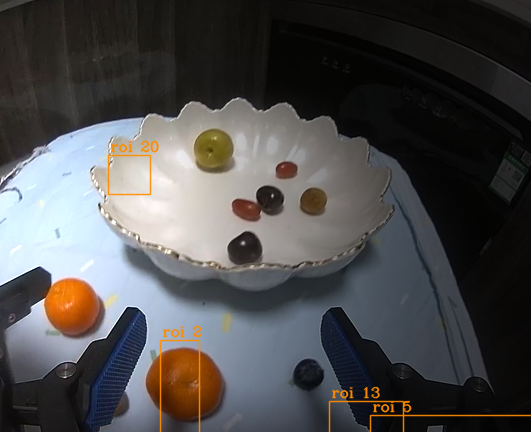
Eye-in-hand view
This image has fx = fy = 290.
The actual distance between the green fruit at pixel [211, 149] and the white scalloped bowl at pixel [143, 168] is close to 3 inches.
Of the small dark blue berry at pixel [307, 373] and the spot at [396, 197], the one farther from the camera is the spot at [396, 197].
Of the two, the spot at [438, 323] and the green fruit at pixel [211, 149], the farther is the green fruit at pixel [211, 149].
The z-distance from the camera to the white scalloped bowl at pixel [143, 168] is 12 inches.
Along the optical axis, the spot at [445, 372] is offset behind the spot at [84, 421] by 5 inches.
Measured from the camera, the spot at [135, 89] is 21 inches away.
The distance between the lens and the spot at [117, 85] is 20 inches.
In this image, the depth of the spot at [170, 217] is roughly 11 inches.
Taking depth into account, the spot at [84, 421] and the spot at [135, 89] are 24 inches apart.
